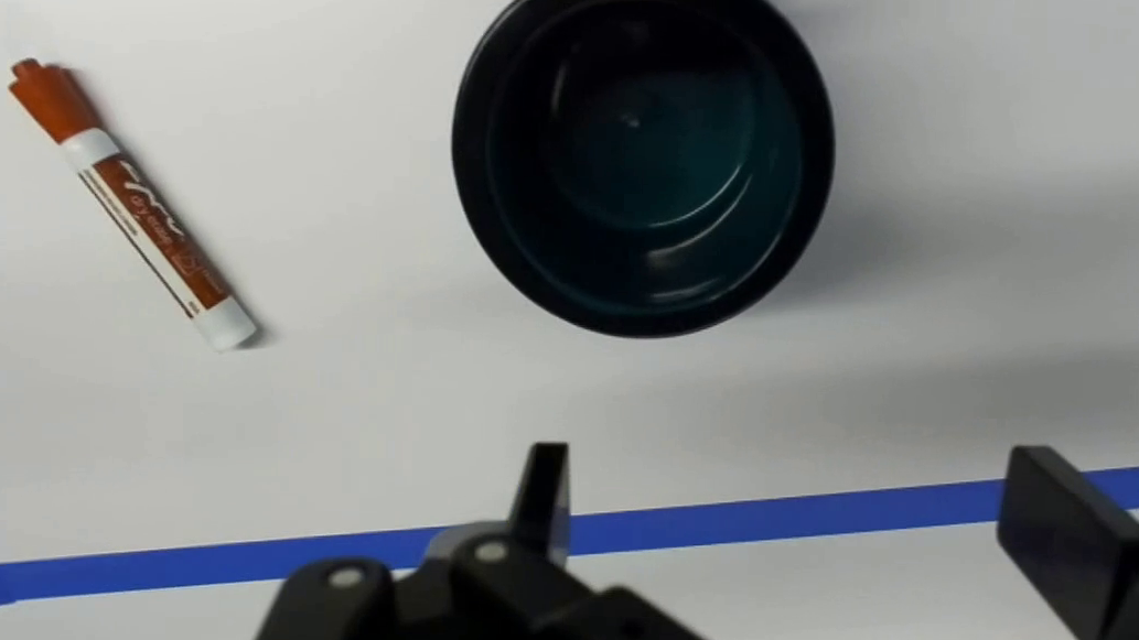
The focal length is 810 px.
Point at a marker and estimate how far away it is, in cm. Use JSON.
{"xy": [43, 88], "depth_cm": 28.6}
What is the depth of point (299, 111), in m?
0.297
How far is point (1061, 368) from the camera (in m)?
0.344
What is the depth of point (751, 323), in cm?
33.4
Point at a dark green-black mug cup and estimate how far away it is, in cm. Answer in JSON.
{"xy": [646, 127], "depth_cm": 28.9}
